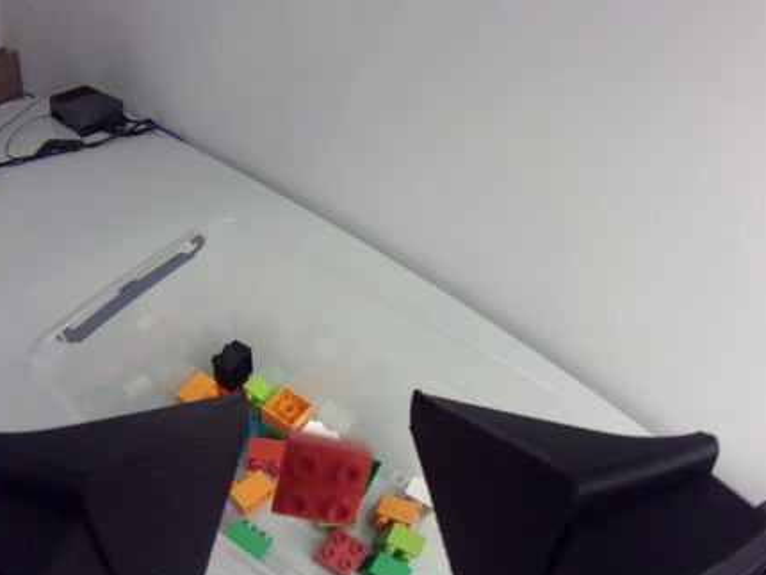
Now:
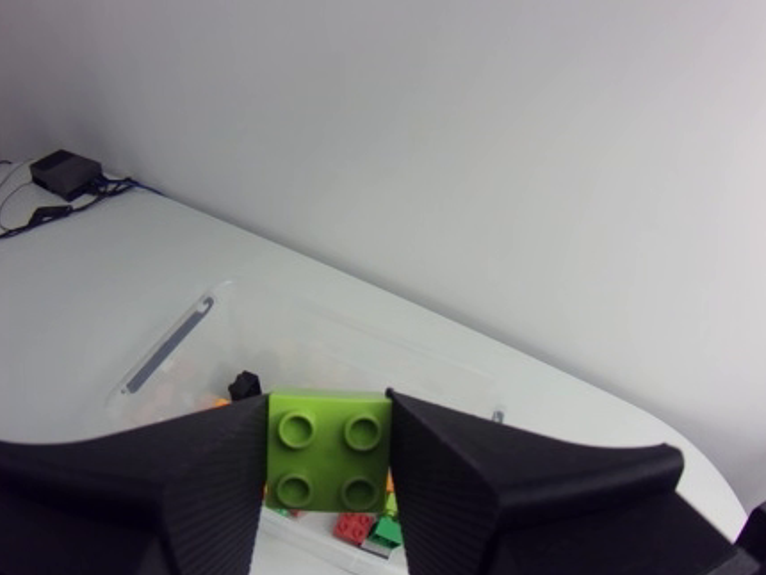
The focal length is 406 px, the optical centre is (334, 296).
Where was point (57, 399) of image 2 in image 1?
[18, 342]
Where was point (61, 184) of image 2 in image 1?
[77, 118]
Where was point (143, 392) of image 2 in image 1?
[92, 346]
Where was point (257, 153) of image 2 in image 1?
[291, 101]
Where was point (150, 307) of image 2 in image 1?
[143, 253]
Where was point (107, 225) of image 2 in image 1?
[117, 163]
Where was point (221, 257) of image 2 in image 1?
[234, 211]
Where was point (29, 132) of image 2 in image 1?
[58, 67]
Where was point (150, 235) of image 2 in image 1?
[160, 179]
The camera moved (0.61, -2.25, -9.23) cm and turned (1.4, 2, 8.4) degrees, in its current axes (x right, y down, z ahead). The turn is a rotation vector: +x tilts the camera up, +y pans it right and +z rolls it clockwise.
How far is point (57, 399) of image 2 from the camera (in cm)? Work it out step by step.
In image 1: (18, 342)
Lens distortion: too large to triangulate
Depth by eye ≈ 43.8 cm
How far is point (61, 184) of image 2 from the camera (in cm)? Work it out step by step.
In image 1: (77, 118)
Lens distortion: too large to triangulate
Depth by eye ≈ 77.5 cm
